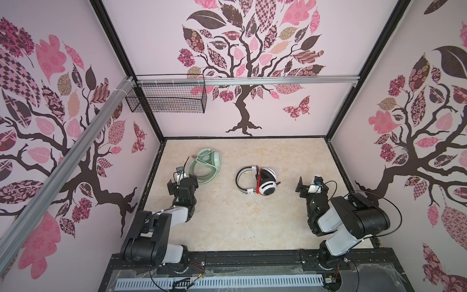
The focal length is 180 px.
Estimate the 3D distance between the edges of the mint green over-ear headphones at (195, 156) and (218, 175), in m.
0.173
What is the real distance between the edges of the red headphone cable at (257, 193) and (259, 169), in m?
0.128
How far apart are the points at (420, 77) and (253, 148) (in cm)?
81.3
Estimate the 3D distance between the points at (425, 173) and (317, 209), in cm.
39.9
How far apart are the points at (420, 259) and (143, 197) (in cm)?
127.6
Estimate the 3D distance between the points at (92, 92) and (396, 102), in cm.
123.9
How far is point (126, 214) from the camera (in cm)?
88.5
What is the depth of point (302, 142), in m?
1.198
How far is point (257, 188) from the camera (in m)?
0.917
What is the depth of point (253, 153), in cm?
115.1
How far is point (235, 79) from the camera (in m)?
0.950
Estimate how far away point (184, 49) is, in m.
0.833
